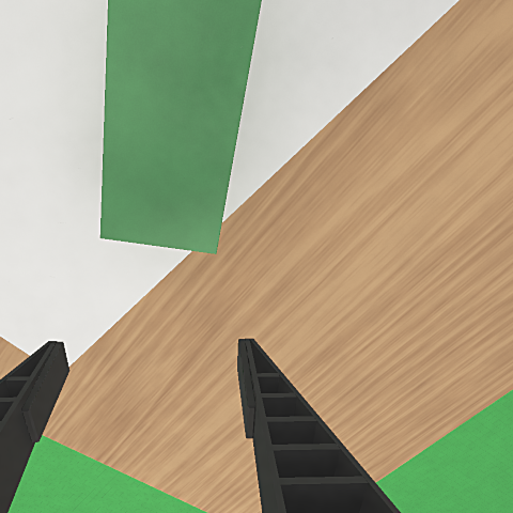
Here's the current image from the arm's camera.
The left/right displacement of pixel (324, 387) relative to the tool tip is seventeen centimetres to the right.
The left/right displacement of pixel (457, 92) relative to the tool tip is twenty-five centimetres to the right.
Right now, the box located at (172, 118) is twenty centimetres from the gripper tips.
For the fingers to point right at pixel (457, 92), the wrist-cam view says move up.
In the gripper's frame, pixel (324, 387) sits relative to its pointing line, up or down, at twenty-seven centimetres down.
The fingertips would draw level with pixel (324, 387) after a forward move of twenty-five centimetres.
